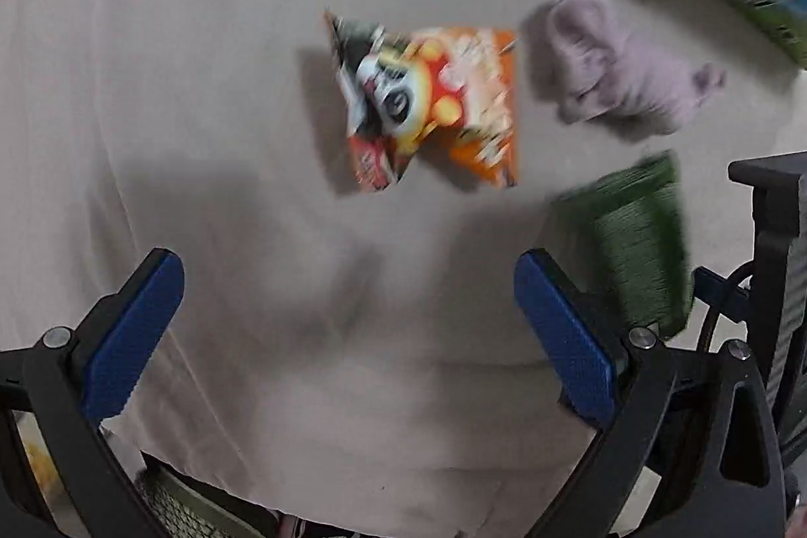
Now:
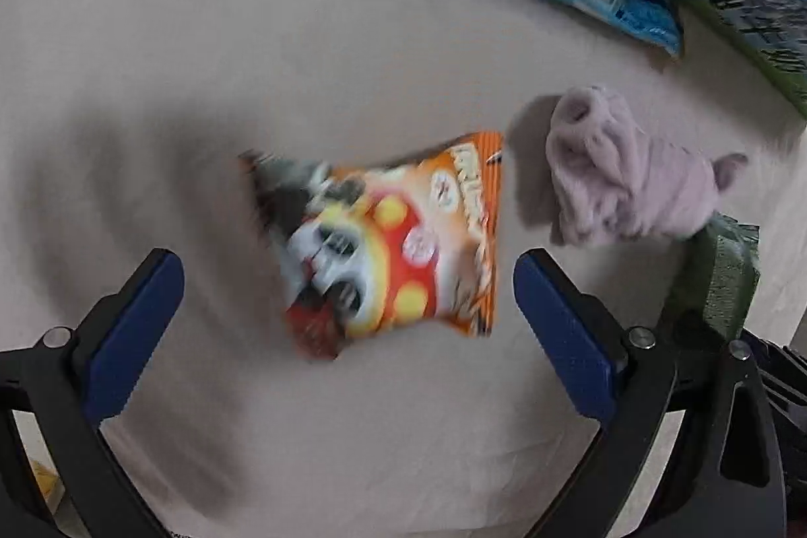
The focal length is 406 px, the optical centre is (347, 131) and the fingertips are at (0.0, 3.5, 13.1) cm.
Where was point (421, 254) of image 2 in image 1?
[454, 81]
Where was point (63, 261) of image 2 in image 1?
[145, 158]
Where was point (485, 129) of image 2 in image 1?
[500, 25]
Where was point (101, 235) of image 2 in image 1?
[194, 109]
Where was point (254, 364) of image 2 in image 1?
[313, 208]
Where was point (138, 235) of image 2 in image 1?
[229, 106]
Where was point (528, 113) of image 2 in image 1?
[533, 14]
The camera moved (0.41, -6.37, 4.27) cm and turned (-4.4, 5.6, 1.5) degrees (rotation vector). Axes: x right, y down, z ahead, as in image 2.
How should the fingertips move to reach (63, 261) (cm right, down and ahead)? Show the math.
Same point in image 1: (145, 158)
Lens distortion: too large to triangulate
Estimated depth ~ 13.6 cm
Right of the camera ~ -12.2 cm
Down from the camera ~ 5.6 cm
Offset = (right, down, depth) - fingertips = (-12.2, 5.6, 13.6) - (0.0, 3.5, 13.1) = (-12.2, 2.1, 0.5) cm
Between the fingers? no
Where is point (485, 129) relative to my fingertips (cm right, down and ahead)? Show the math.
Same point in image 1: (500, 25)
Lens distortion: small
Corrected for the turn = (500, 25) rotated by (4.4, -5.6, -1.5) degrees = (456, -9)
Shift in y = -9 - 129 = -138 px
Pixels from centre = -9 - 131 = -140 px
Depth = (focal length * move down - pixels from centre * move ahead) / shift = (406 * (-6.37) - (-140) * 4.27) / (-138) = (-2586.22 - (-597.8)) / (-138) = -1988.42 / (-138) = 14.4 cm
Right of the camera ~ 5.1 cm
Down from the camera ~ -0.1 cm
Offset = (right, down, depth) - fingertips = (5.1, -0.1, 14.4) - (0.0, 3.5, 13.1) = (5.1, -3.6, 1.3) cm
Between the fingers? no
